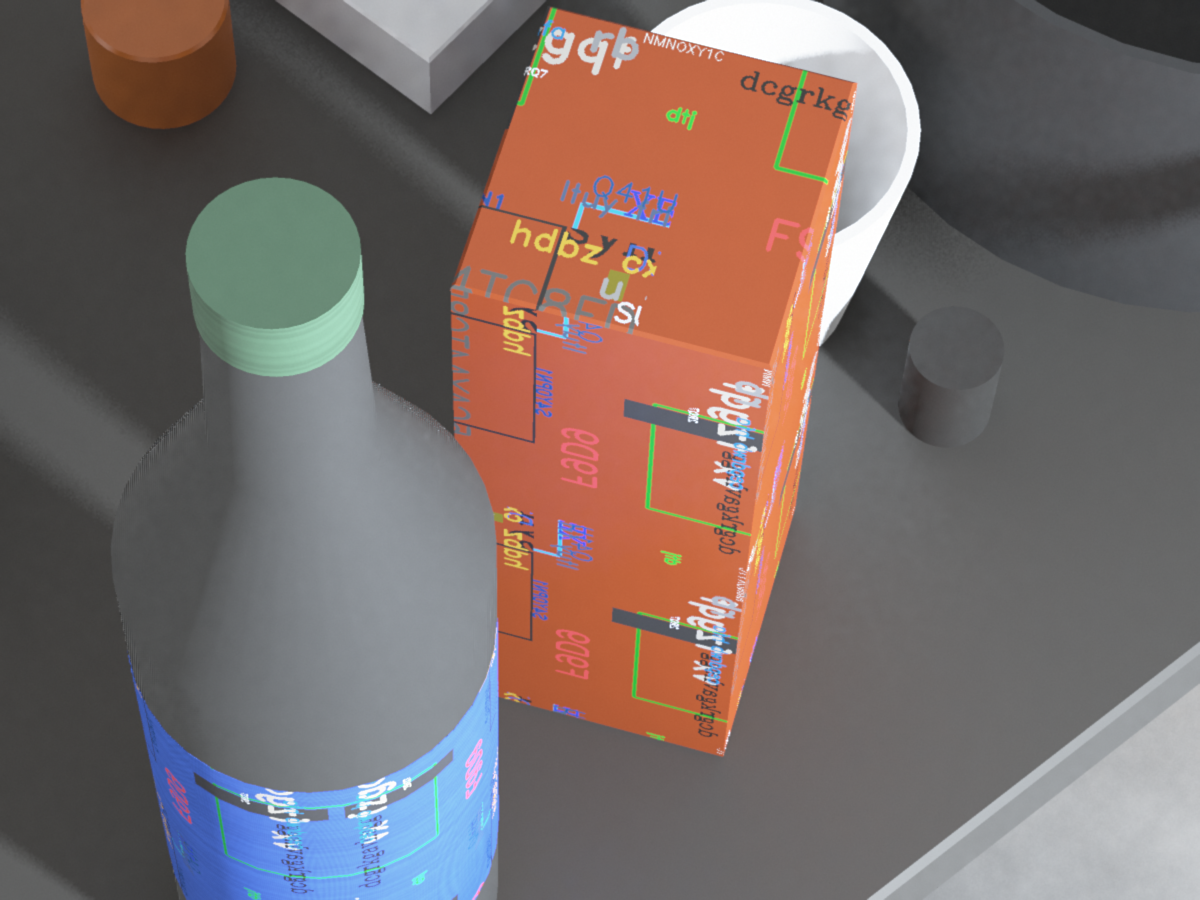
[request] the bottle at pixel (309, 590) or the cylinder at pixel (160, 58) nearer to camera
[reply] bottle
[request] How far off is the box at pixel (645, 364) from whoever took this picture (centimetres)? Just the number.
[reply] 79.6
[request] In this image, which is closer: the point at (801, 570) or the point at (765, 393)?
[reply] point at (765, 393)
